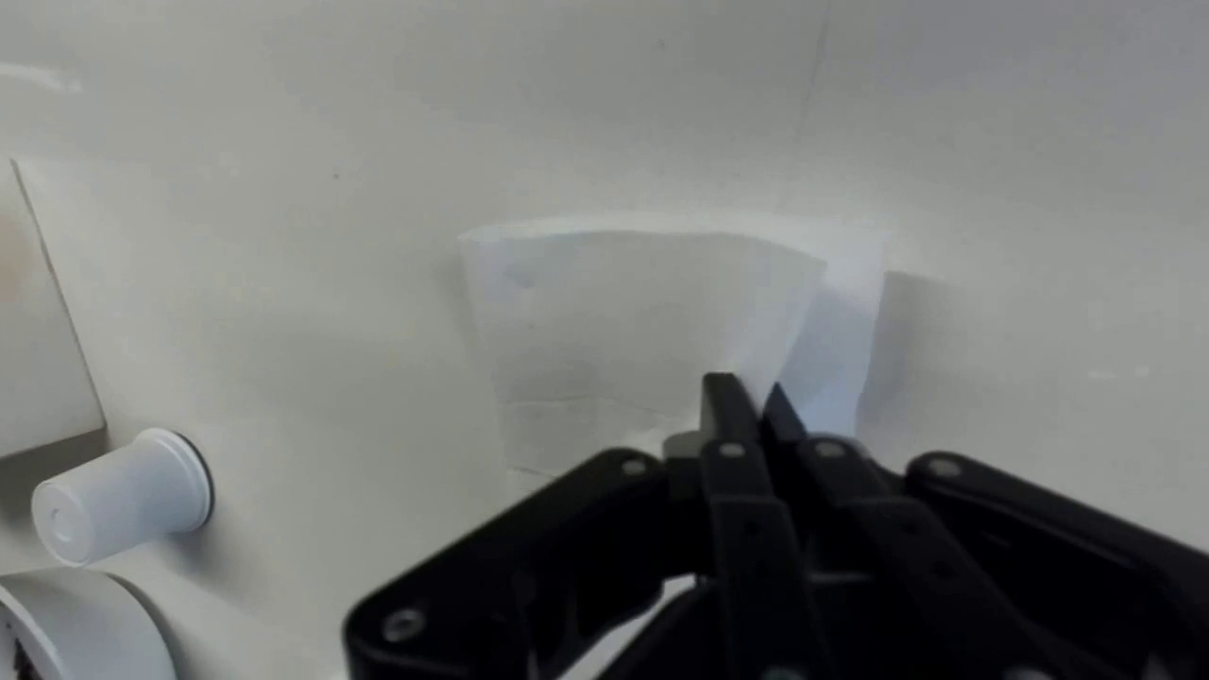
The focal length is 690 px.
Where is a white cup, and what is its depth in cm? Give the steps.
Location: (127, 499)
Edges: (106, 454), (136, 545)
Size in pixels = √((136 − 106)² + (545 − 454)²) = 96 px
Real size ≈ 4.0 cm
Distance from the camera = focal length × real size / size in pixels = 690 × 4.0 / 96 = 28.8 cm
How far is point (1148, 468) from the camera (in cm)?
16.4
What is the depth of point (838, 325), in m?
0.186
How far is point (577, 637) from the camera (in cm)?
10.9
